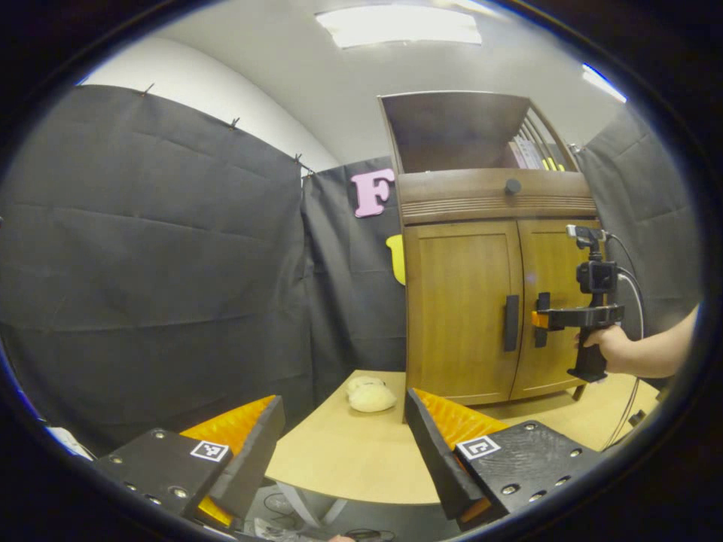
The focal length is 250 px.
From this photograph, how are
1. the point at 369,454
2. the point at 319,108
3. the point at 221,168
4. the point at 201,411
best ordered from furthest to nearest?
the point at 319,108 > the point at 221,168 > the point at 201,411 > the point at 369,454

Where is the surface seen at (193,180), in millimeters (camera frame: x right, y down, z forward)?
(-673, -432, 743)

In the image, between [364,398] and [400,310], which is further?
[400,310]

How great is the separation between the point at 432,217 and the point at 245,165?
1.047m

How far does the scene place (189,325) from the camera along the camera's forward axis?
0.679m

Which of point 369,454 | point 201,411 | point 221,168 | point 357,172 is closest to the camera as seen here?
point 369,454

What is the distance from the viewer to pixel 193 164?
74.0 centimetres

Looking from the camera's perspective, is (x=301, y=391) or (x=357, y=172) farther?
(x=357, y=172)

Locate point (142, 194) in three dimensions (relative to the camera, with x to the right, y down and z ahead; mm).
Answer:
(-733, -309, 526)

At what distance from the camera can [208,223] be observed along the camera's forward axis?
81.8 centimetres

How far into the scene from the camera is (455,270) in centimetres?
52.1

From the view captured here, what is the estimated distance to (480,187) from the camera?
518 mm

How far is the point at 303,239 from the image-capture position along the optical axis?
1.479 m

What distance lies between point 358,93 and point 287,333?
2.784 metres

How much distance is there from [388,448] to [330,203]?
58.64 inches

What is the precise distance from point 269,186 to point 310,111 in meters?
1.955

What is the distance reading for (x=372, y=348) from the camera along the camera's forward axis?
1.243 metres

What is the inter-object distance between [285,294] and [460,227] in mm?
981

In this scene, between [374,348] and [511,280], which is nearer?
[511,280]

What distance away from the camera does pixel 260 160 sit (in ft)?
3.885

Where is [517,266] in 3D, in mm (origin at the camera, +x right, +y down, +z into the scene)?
(361, -12, 471)

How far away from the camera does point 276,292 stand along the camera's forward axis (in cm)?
116.5

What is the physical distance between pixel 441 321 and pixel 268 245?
970 mm
